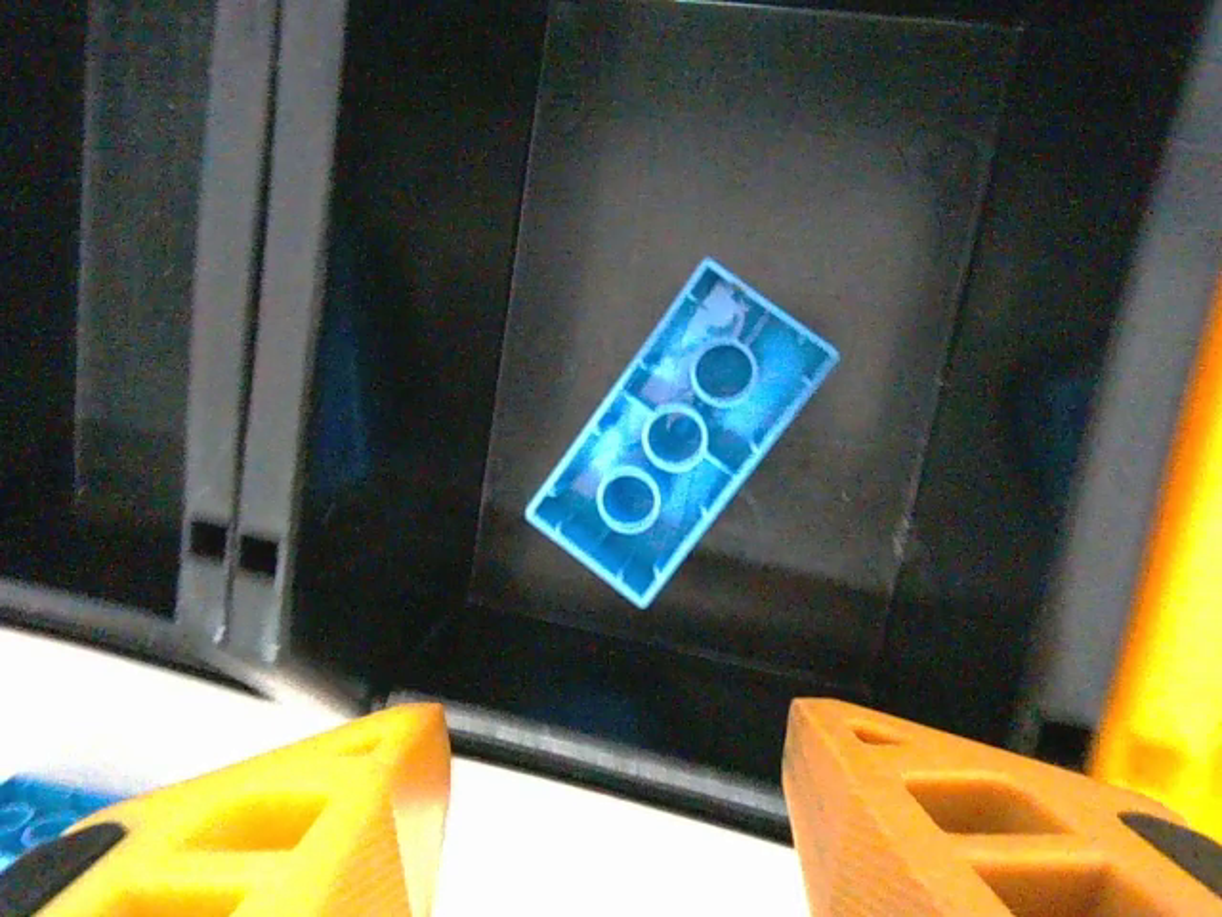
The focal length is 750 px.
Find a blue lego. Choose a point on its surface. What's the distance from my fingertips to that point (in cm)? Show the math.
Where the fingertips would meet: pixel (614, 744), depth ≈ 9.3 cm
Blue lego: pixel (728, 367), depth ≈ 14.8 cm
Forward = object depth − fingertip depth = 14.8 − 9.3 = 5.5 cm
Right of the fingertips ≈ 2.3 cm
Down from the fingertips ≈ -5.3 cm
Total distance = √(forward² + right² + down²) = √(5.5² + 2.3² + (-5.3)²) = 8.0 cm
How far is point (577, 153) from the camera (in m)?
0.169
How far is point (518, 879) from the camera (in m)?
0.201
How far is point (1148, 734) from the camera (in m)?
0.088
